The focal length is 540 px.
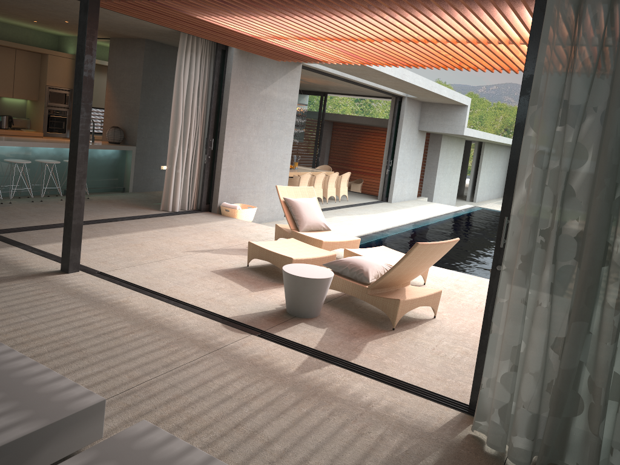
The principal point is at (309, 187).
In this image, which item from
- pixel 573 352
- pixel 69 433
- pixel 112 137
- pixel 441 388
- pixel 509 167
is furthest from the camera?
pixel 112 137

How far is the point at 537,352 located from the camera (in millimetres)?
2815

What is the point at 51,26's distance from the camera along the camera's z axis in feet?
32.9

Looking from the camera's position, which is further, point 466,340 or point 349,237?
point 349,237

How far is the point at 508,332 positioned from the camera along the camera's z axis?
2925mm

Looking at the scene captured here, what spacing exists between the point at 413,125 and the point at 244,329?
44.9 ft

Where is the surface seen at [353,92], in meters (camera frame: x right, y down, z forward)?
(1.40, -3.05, 17.25)

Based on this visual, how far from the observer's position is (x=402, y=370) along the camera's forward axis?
3947 mm

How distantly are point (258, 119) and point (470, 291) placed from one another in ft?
17.2

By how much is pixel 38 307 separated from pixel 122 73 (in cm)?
716

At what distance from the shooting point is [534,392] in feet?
9.25

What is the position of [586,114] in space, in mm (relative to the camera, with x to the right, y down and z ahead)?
(1453, -386, 2812)

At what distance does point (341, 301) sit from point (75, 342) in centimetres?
257

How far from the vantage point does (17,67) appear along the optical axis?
1041 centimetres

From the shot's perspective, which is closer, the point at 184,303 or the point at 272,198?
the point at 184,303

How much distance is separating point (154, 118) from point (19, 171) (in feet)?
9.95

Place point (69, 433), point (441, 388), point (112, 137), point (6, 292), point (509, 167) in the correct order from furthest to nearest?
point (112, 137), point (6, 292), point (441, 388), point (509, 167), point (69, 433)

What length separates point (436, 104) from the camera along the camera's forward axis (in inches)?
675

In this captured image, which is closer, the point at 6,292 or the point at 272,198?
the point at 6,292

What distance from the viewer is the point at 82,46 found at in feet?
16.1

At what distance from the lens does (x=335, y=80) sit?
546 inches

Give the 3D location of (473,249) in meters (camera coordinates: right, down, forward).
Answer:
(3.27, 1.23, 10.69)

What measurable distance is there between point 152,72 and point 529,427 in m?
9.34
